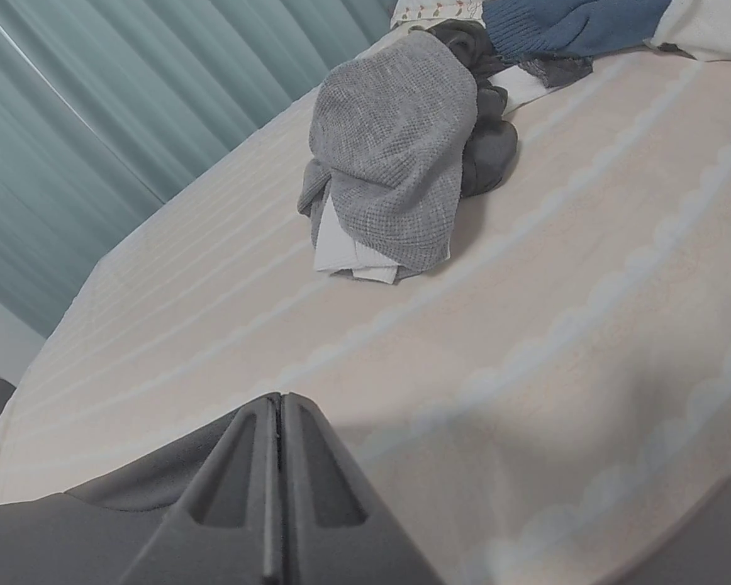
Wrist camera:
depth of the spot at (x=205, y=227): 0.59 m
depth of the spot at (x=12, y=140): 0.89 m
depth of the spot at (x=440, y=14): 0.66 m
depth of the spot at (x=526, y=12): 0.26 m
depth of the spot at (x=497, y=414): 0.17 m
depth of the spot at (x=557, y=273): 0.19 m
sensor-to-spot at (x=142, y=335) distance: 0.42 m
